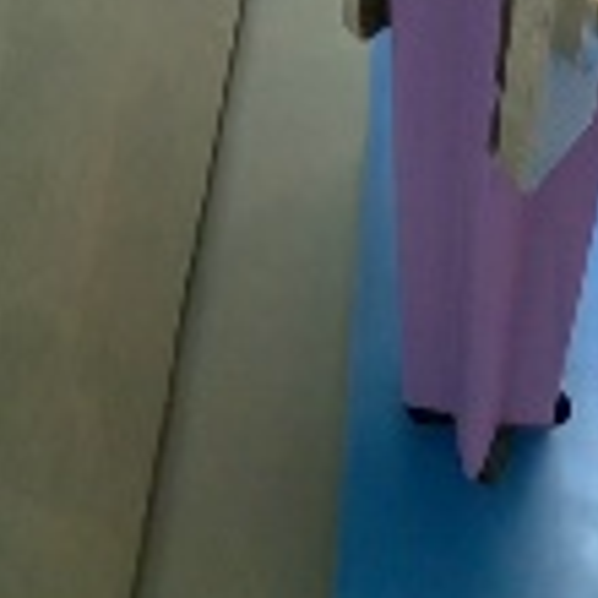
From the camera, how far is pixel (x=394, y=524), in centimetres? 23.7 centimeters
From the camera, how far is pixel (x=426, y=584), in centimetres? 22.8 centimeters
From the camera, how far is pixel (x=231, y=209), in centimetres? 35.7 centimeters
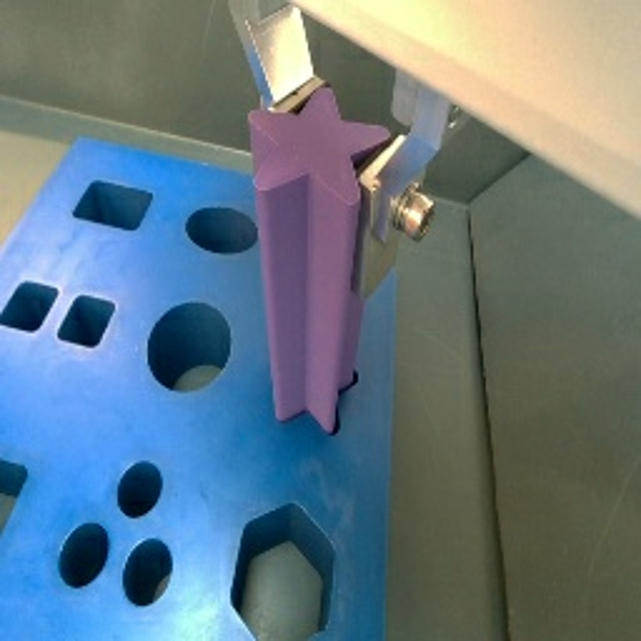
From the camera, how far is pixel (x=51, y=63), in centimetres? 35.5 centimeters
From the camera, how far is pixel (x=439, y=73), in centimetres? 7.6 centimeters
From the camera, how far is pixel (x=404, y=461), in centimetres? 24.2 centimeters
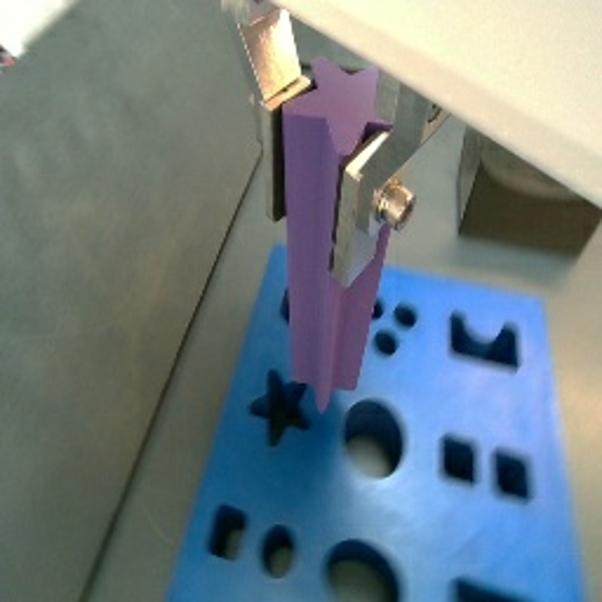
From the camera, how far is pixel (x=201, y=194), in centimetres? 39.7 centimeters
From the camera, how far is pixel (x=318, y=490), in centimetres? 24.0 centimeters
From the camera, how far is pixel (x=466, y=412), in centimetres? 25.8 centimeters
